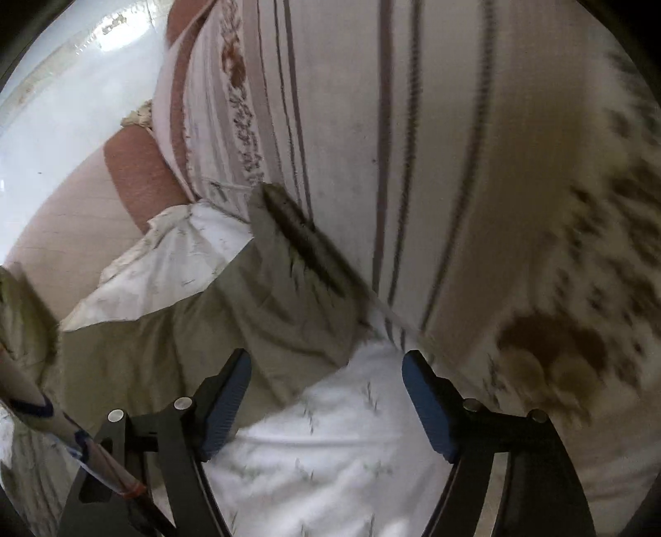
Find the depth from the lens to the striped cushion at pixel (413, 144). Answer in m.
About 0.080 metres.

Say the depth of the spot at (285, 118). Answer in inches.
That's 5.2 inches.

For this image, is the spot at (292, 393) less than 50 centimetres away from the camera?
yes

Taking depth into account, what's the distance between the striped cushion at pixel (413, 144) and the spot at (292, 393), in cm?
Best guess: 19.0 centimetres.

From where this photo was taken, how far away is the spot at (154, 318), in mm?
Its depth is about 234 millimetres.

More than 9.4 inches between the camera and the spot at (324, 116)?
no

